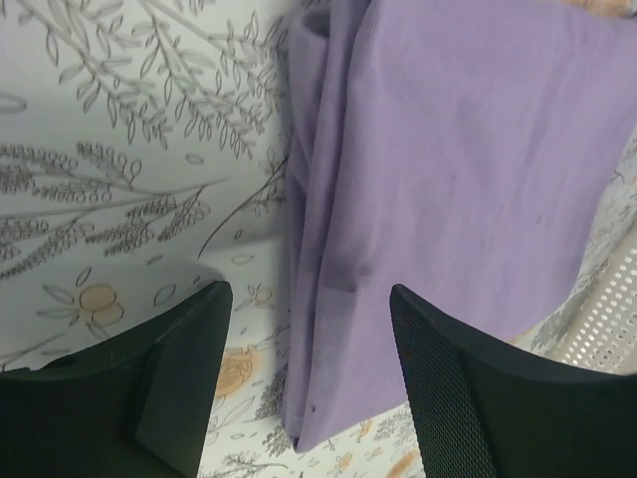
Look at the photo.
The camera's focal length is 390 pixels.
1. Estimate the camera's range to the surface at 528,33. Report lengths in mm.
148 millimeters
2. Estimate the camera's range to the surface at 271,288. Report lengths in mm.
166 millimeters
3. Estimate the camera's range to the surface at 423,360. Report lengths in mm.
100 millimeters
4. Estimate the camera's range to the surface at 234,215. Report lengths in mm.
139 millimeters
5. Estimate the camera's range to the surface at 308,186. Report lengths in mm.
133 millimeters
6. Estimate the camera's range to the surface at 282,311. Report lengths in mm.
177 millimeters
